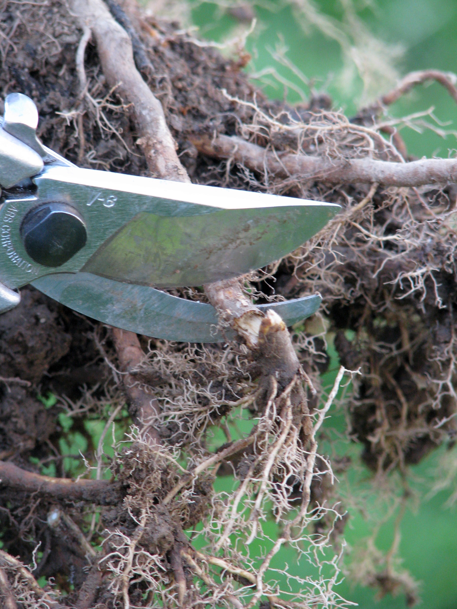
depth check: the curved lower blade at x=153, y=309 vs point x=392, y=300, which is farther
The more distant is point x=392, y=300.
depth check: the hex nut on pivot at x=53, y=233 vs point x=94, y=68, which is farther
The more distant is point x=94, y=68.
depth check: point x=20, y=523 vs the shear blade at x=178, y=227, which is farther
The more distant is point x=20, y=523.
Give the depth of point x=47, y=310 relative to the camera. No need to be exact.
20 centimetres from the camera.
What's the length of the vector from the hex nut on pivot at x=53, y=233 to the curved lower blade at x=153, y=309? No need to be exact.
approx 3 centimetres
